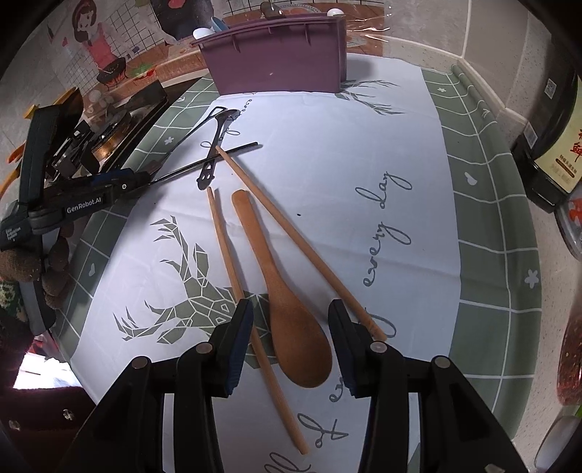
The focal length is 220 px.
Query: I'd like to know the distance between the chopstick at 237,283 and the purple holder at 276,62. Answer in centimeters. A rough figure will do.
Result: about 26 centimeters
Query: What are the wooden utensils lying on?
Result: A white tablecloth with a green border
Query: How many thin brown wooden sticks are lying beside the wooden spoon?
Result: There are two thin wooden sticks.
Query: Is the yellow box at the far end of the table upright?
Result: The box there is purple, not yellow.
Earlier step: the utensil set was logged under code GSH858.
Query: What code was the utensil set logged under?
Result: GSH858
